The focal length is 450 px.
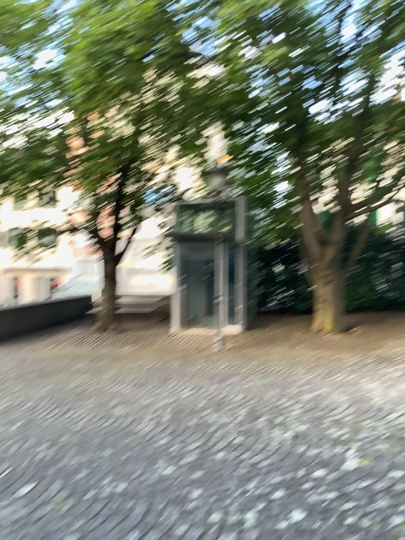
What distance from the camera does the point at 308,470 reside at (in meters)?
3.08

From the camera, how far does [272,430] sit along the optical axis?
3.82 m

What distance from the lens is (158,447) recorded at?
3654mm

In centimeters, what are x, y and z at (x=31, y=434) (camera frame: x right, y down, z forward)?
(-156, 156, 410)

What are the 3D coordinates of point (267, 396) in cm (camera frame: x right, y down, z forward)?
(68, 136, 458)

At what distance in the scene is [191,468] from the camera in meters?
3.22

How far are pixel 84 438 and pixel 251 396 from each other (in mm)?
1700

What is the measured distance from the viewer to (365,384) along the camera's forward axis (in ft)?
15.3

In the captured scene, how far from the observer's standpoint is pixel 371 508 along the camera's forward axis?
249 cm

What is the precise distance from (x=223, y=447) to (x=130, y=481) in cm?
83

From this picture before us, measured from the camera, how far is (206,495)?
2.78 meters

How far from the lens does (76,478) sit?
10.4ft

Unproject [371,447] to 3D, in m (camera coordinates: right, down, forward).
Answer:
(1.26, 1.36, 3.32)

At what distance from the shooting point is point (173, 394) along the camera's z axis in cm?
486
